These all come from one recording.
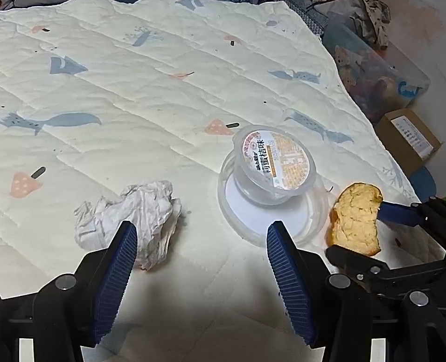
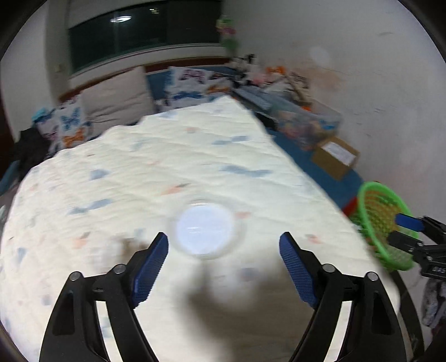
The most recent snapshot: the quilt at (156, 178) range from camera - 11 inches
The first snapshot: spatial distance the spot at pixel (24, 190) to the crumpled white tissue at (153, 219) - 5 inches
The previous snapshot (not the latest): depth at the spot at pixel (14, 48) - 10 inches
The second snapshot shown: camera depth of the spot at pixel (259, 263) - 7 inches
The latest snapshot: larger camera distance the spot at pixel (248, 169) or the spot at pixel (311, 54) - the spot at pixel (311, 54)
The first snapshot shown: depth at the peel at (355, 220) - 9 inches
